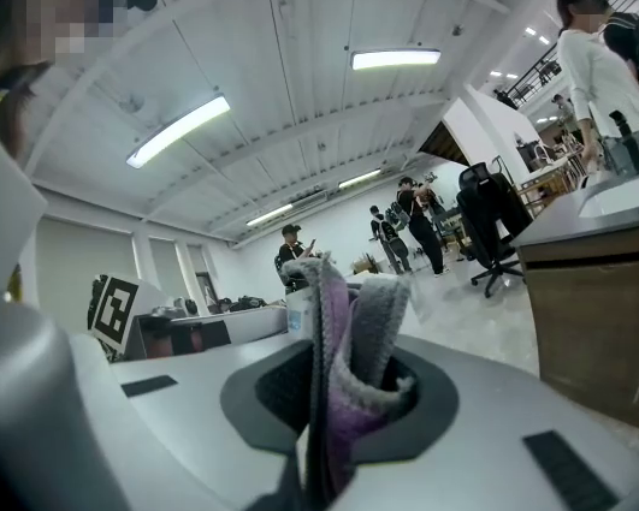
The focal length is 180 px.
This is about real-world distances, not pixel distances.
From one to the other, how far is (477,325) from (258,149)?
10.100ft

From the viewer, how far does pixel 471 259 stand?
1361 mm

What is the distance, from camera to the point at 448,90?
1923 mm

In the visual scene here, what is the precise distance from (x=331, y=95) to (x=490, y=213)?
2.293m

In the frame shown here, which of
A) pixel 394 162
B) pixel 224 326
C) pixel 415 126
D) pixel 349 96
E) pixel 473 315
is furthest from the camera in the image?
pixel 394 162

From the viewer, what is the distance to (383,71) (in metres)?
1.582

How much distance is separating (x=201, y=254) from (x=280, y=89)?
357.3 centimetres

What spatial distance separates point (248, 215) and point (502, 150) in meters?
4.947

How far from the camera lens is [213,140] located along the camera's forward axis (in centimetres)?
188.2

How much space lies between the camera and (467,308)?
1.325 metres

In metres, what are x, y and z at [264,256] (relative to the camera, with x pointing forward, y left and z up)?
(4.483, 1.372, -0.040)

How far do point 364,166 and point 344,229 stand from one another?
1.619 metres

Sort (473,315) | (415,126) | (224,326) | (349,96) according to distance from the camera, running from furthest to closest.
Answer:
(415,126), (349,96), (473,315), (224,326)

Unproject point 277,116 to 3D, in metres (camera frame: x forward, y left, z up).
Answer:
(1.932, 0.585, 1.752)

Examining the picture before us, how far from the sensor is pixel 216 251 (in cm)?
407.9

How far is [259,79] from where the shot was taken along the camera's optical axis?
1344 mm

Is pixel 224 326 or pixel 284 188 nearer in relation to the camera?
pixel 224 326

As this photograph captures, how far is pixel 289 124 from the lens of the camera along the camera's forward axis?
2.145 meters

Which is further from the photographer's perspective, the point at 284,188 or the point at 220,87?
the point at 284,188

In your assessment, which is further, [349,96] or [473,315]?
[349,96]

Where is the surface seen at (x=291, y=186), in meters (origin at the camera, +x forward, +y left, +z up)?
(3.900, 0.642, 1.521)

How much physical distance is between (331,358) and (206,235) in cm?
446.2

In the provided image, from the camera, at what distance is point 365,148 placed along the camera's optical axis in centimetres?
348.8
